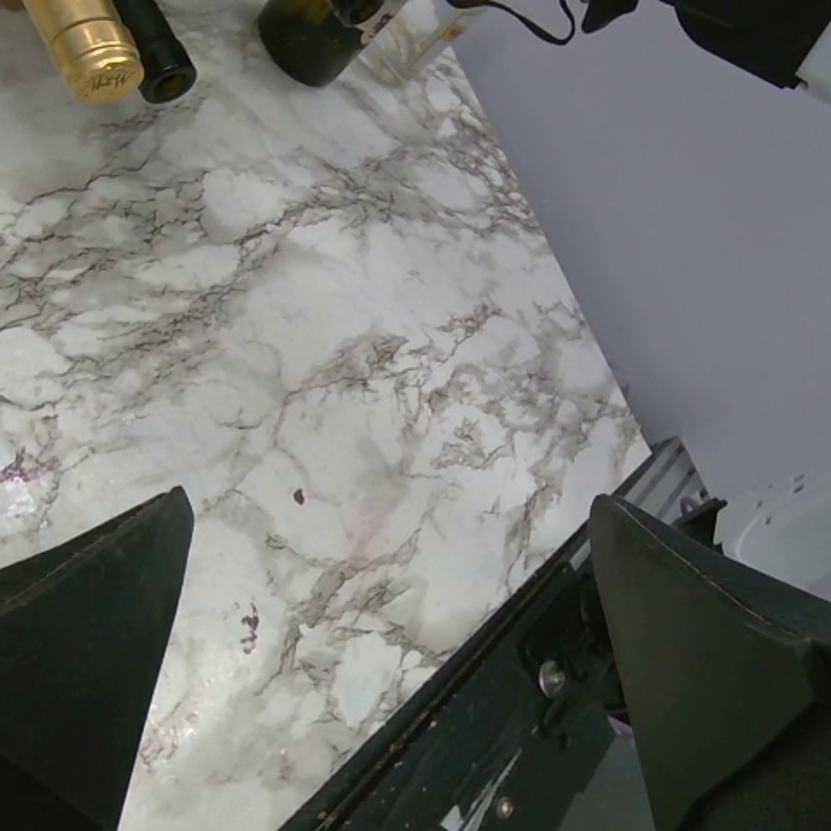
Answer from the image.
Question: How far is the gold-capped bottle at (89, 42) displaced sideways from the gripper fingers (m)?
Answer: left by 0.109 m

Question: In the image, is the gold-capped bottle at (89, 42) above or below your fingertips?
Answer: above

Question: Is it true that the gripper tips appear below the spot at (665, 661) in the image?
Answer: no

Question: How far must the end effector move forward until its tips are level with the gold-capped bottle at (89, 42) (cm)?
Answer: 17.2 cm

